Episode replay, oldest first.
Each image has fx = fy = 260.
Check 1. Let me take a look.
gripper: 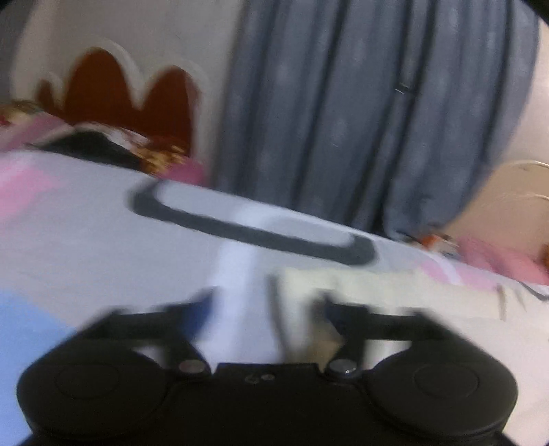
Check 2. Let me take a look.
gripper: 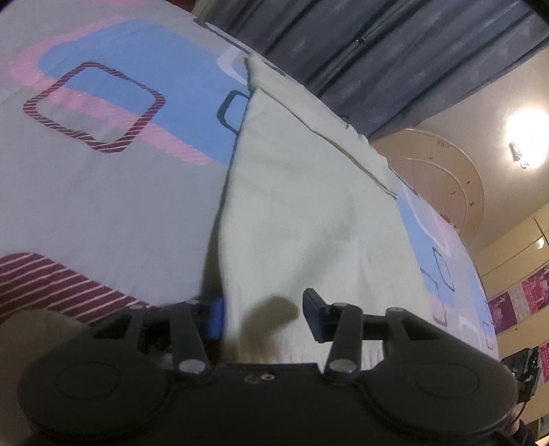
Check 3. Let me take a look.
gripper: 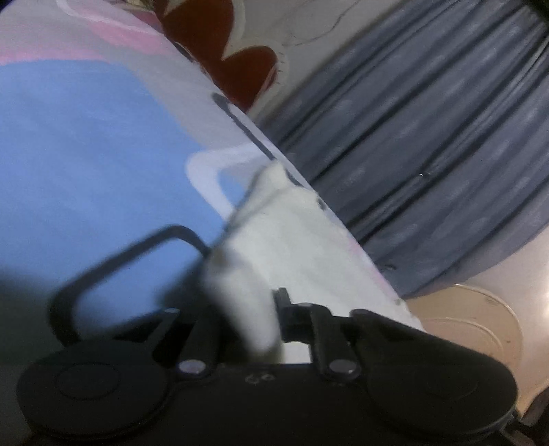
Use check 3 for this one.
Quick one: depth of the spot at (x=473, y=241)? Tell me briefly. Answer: 0.962 m.
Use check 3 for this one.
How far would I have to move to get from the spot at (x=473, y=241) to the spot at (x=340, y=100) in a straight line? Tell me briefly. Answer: Somewhere around 0.936 m.
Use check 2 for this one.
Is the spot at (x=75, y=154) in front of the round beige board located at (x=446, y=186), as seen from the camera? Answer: Yes
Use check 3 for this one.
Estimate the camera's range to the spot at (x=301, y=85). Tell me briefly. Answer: Somewhere near 1.078 m.
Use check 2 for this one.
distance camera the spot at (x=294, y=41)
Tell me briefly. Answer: The camera is 1.021 m from the spot at (x=294, y=41).
